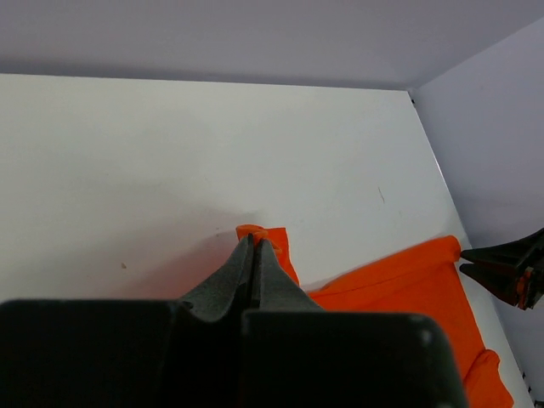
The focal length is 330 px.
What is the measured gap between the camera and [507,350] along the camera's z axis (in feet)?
2.01

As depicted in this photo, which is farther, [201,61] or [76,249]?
[201,61]

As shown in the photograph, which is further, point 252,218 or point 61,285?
point 252,218

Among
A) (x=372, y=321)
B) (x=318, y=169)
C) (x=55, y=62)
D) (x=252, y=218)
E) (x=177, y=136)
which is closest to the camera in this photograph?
(x=372, y=321)

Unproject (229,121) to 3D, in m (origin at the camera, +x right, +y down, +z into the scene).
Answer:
(-0.041, -0.084, 0.333)

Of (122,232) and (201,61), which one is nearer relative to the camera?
(122,232)

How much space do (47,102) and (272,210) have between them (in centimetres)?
20.5

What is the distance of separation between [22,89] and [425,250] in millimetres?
509

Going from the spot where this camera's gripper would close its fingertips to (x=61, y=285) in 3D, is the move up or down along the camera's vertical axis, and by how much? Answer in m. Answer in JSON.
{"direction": "down", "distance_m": 0.032}

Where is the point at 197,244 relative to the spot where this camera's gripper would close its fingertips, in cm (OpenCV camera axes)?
(-5.4, 1.4, 12.3)

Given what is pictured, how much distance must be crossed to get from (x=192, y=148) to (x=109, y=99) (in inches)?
2.97

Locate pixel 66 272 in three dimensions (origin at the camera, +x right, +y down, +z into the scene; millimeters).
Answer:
(-129, 42, 209)

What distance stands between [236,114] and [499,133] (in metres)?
0.55

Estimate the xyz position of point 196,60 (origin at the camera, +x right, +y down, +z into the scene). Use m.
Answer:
(-0.067, -0.132, 0.300)

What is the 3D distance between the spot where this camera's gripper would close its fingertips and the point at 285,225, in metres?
0.19

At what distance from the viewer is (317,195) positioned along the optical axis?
1.270 ft

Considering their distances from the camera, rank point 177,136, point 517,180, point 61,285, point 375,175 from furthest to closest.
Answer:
point 517,180
point 375,175
point 177,136
point 61,285

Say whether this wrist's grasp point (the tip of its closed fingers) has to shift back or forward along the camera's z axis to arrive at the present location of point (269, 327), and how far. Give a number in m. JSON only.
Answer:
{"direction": "back", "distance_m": 0.117}

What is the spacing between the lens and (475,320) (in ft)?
1.85

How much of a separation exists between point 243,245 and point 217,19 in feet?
0.66

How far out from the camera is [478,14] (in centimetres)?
42.5

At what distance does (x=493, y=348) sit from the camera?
0.58 m

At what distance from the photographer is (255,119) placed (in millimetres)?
357

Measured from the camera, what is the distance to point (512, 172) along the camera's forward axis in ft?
2.04

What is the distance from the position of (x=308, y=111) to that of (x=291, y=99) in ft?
0.10

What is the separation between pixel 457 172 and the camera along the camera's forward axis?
0.69 metres

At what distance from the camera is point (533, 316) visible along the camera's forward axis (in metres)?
0.65
